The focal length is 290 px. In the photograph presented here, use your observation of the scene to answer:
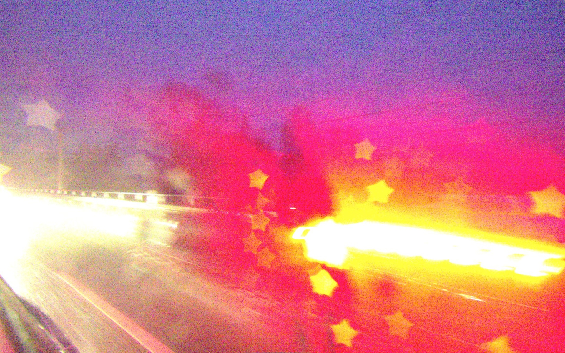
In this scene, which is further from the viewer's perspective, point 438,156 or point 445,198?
point 438,156

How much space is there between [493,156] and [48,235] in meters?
10.6

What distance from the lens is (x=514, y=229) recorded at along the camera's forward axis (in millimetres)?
1756

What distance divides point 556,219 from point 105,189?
77.2m

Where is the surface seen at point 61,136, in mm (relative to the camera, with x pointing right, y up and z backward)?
(-21832, 3801, -29521)

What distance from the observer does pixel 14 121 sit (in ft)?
10.2

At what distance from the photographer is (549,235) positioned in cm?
168

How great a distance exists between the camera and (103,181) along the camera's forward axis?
6770cm

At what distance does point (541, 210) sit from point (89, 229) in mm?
11570

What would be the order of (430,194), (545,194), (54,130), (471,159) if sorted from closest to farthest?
(545,194) → (471,159) → (430,194) → (54,130)

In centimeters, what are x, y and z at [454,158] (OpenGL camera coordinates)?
(129, 12, -215)

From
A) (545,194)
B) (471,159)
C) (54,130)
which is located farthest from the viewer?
(54,130)

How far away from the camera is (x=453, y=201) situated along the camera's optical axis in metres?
2.04

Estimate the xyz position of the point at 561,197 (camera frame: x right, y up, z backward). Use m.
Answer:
(1.65, -0.13, -1.72)

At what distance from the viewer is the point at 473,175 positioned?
2.07m

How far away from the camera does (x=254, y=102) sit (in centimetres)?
230

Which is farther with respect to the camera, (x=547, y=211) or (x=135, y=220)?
(x=135, y=220)

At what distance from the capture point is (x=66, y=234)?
8764 mm

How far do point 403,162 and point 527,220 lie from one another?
89 cm

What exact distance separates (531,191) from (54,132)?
36975mm

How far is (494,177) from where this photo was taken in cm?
196

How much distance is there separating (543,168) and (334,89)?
1.56 m

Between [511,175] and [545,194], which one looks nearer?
[545,194]
